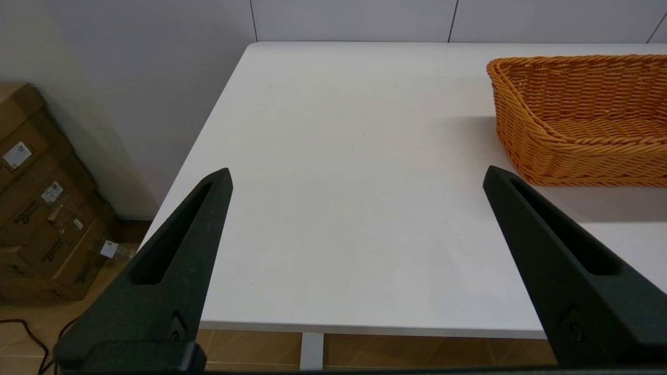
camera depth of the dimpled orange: no dimpled orange visible
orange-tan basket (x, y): 583,120
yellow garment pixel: not found
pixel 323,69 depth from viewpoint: 605 millimeters
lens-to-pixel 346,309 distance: 290 millimeters
